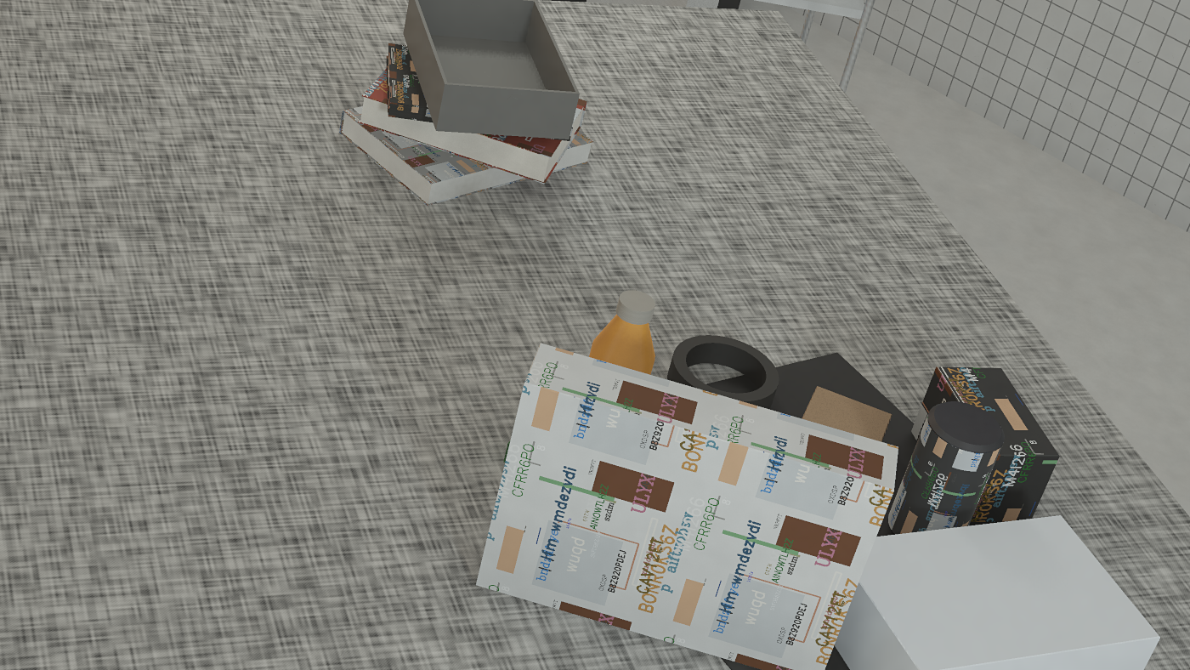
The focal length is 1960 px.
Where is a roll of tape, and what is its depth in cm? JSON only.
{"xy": [729, 358], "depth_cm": 183.2}
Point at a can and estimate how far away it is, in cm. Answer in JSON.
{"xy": [947, 469], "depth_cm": 161.5}
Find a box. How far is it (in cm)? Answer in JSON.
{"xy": [684, 513], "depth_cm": 144.2}
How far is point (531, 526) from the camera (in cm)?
147.6
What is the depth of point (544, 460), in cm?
144.1
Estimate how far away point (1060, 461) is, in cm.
182.9
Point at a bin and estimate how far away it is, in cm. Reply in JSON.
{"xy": [490, 59], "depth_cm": 207.5}
